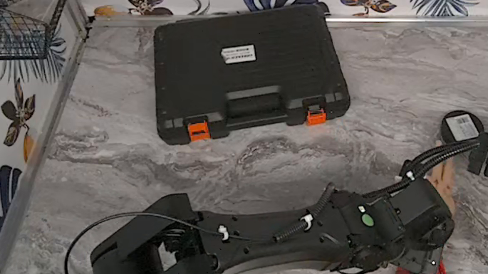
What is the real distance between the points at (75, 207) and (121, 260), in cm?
53.7
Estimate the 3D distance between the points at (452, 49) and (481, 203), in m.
0.38
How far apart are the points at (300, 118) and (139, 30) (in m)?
0.47
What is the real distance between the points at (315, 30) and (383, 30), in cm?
18.7
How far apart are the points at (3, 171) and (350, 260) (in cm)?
72.4
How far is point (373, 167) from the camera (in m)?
1.00
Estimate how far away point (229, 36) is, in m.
1.11
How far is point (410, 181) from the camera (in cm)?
65.4
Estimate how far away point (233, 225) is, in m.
0.50
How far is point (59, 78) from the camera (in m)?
1.19
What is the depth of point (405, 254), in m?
0.73
